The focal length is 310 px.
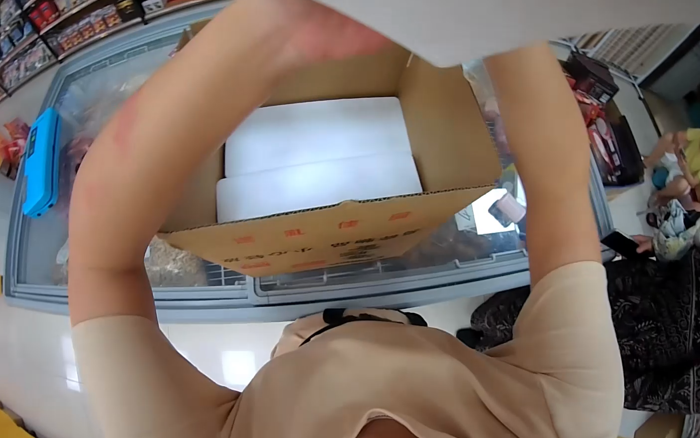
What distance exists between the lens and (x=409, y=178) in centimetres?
43.2

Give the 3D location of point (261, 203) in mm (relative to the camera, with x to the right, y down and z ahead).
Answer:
(-117, -21, 398)

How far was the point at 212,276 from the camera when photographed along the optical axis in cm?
79.3

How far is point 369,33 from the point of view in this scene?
1.371 feet

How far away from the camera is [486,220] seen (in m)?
0.76

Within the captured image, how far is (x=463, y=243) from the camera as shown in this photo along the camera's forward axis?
2.549 ft

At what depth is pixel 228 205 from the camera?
39.7cm

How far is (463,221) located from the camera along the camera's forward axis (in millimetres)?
774

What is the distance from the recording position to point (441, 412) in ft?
0.61

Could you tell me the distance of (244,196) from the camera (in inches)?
15.89
